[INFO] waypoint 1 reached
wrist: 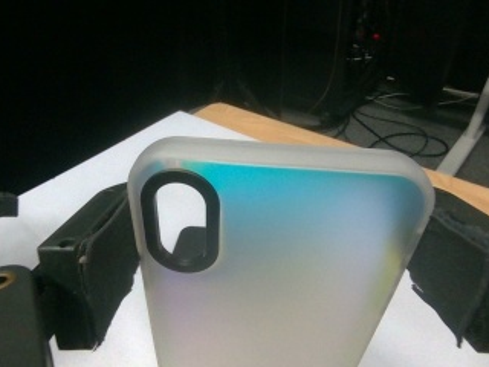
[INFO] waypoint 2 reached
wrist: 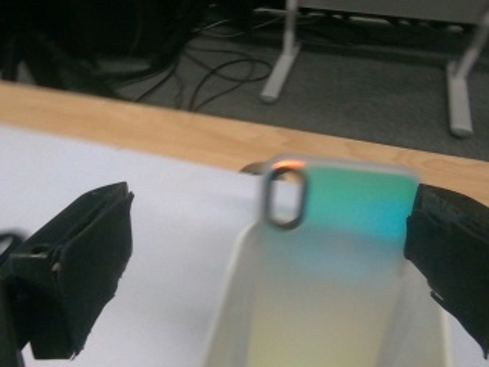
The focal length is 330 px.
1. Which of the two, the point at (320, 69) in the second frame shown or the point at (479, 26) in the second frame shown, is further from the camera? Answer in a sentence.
It would be the point at (320, 69) in the second frame shown.
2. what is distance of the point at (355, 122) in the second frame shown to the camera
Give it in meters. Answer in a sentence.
It's roughly 1.36 m from the lens.
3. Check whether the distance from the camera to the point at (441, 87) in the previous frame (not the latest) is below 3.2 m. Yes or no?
Yes
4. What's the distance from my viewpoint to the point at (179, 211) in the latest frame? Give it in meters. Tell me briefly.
Approximately 0.30 m.
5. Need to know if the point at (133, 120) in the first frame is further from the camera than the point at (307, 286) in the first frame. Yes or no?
Yes
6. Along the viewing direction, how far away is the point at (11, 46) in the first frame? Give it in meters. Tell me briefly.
0.89 m or so.
